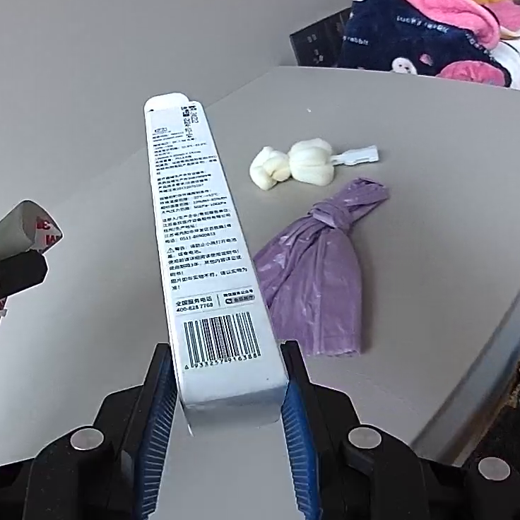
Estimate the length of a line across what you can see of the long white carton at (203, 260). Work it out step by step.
True span ~ 2.7 cm
Endpoints: (160, 267), (249, 253)
Span in the image = sqrt((249 - 160)**2 + (267 - 253)**2) = 90 px
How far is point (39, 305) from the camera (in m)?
0.376
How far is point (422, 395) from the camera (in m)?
0.191
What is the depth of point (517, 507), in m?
0.051
